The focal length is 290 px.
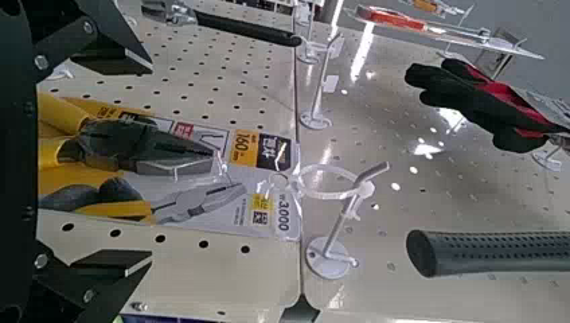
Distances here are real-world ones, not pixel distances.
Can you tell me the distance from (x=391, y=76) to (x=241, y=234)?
17.65 inches

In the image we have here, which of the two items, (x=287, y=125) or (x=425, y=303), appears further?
(x=287, y=125)

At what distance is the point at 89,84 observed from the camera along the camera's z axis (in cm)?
30.0

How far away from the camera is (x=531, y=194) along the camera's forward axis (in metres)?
0.324

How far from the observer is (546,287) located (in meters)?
0.235

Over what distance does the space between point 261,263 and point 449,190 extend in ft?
0.700

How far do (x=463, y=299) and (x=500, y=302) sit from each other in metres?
0.032

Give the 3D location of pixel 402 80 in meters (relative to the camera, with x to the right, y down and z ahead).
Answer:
(0.194, -0.140, 0.484)

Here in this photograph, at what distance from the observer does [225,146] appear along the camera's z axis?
0.160 m

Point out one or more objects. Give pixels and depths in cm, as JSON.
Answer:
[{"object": "yellow pliers", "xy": [114, 175], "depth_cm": 12.9}]

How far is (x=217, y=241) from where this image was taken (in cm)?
20.3

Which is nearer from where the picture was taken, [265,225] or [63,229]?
[265,225]

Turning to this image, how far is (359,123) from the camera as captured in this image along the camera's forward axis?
356 mm

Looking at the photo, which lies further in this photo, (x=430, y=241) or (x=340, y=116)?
(x=340, y=116)

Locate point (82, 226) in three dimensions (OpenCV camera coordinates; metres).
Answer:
(-0.133, 0.042, 0.189)

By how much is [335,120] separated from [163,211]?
26.0 centimetres

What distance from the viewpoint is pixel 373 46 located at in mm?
579

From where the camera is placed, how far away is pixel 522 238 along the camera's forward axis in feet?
0.501
